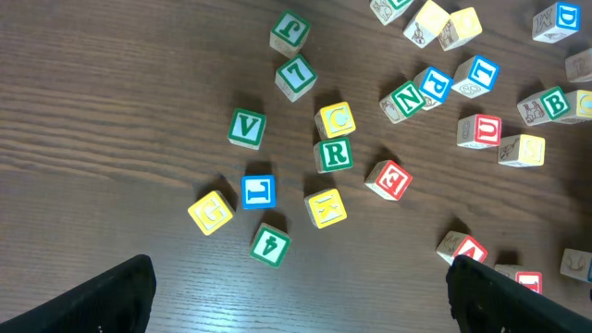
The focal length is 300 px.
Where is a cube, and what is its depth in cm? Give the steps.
Pixel: (210, 211)
Opposite edges: (197, 223), (226, 201)
Size in the image = √((226 − 197)² + (223 − 201)²) = 36 px
Real size ≈ 3.3 cm
Depth = focal length × real size / size in the image = 300 × 3.3 / 36 = 27.5 cm
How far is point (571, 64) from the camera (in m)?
0.359
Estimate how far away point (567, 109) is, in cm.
32.5
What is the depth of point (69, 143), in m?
0.288
